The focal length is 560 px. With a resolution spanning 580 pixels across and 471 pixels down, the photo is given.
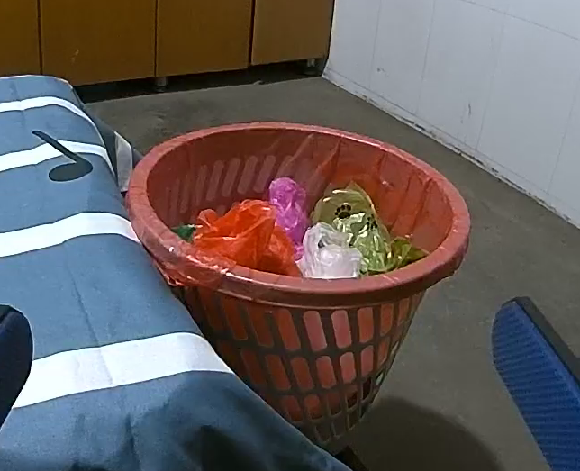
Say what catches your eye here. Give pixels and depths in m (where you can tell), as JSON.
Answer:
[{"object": "red plastic basket", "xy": [320, 347], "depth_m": 0.392}, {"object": "trash", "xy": [295, 227]}]

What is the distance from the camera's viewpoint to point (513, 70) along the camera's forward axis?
4.842ft

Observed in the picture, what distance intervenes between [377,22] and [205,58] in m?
0.655

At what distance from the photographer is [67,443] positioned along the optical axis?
0.765 feet

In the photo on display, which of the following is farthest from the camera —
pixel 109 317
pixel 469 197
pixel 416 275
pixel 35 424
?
pixel 469 197

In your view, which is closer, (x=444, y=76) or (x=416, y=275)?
(x=416, y=275)

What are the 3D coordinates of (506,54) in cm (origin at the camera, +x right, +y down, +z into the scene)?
(64.2, -51.0, 147.8)

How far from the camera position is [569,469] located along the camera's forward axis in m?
0.083

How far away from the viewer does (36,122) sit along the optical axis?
0.504 metres

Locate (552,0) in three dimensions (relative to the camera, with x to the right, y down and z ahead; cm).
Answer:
(72.3, -60.7, 128.6)

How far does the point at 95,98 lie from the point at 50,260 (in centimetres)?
169.4

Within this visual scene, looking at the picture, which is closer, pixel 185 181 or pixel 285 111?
pixel 185 181

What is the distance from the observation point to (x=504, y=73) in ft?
4.948

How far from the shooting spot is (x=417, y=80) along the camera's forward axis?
1831 mm

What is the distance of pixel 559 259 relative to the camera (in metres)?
1.276

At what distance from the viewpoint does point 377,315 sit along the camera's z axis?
1.271 ft

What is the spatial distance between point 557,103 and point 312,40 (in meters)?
1.110

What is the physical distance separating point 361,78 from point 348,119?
26.7 cm
